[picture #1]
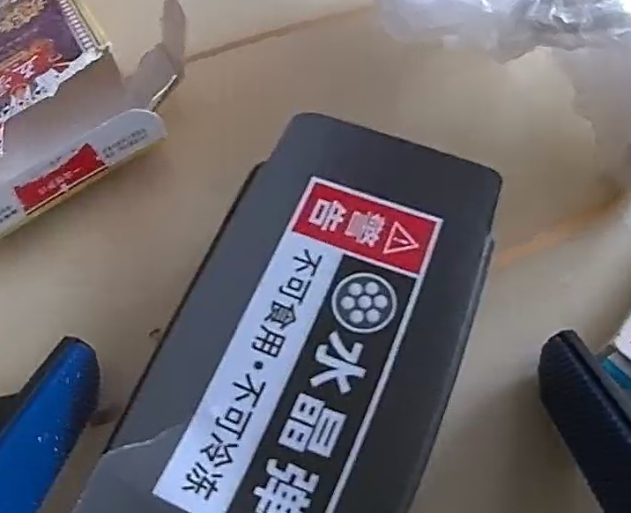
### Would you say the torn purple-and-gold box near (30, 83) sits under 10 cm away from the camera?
no

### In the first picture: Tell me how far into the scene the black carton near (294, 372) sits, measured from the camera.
about 9.1 cm

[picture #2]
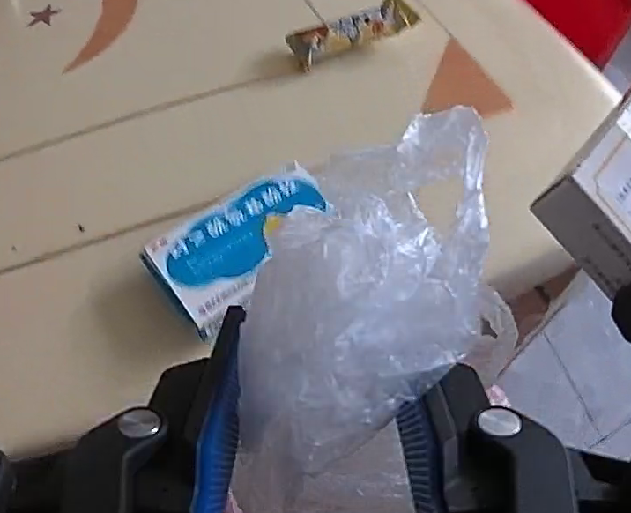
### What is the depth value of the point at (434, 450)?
about 7.9 cm

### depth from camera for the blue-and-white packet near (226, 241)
about 30.0 cm

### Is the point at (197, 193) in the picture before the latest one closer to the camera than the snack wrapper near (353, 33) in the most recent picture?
yes

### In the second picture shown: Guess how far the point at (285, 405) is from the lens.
about 9.0 cm

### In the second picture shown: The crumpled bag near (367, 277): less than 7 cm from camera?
no

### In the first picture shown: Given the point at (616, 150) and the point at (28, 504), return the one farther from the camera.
the point at (616, 150)

